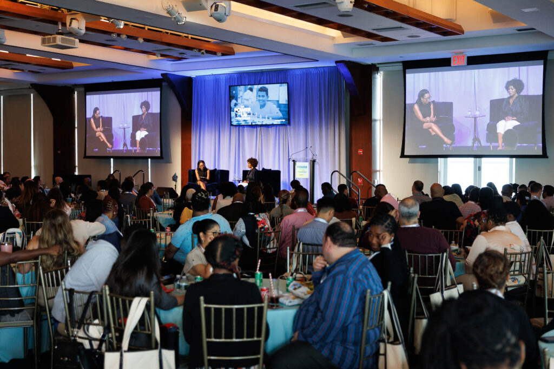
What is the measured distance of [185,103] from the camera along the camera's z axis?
16.3 meters

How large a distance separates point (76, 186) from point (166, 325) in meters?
14.4

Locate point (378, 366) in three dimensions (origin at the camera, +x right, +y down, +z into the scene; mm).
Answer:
(588, 1055, 3332)

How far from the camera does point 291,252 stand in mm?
5094

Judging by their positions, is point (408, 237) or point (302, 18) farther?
point (302, 18)

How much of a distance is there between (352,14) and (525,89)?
4962mm

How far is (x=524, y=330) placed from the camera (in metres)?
2.53

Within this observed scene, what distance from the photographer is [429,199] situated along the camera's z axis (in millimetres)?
9016

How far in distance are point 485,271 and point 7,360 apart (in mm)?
3759

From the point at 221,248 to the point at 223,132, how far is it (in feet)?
43.0

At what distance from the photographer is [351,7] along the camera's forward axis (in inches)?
302

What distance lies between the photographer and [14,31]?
11711 mm

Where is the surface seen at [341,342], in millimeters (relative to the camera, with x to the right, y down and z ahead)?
(355, 874, 3186)

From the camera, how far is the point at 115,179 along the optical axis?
37.6 feet

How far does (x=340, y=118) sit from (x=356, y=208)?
5.23 metres

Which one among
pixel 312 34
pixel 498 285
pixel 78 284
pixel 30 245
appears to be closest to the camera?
pixel 498 285

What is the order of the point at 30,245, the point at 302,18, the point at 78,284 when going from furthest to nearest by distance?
1. the point at 302,18
2. the point at 30,245
3. the point at 78,284

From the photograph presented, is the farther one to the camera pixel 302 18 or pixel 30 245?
pixel 302 18

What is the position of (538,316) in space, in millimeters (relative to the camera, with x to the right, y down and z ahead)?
(2747, 1383, 6035)

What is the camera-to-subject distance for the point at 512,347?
139 centimetres

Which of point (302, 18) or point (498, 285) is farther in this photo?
point (302, 18)

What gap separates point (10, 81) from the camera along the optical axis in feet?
58.6

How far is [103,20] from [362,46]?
211 inches
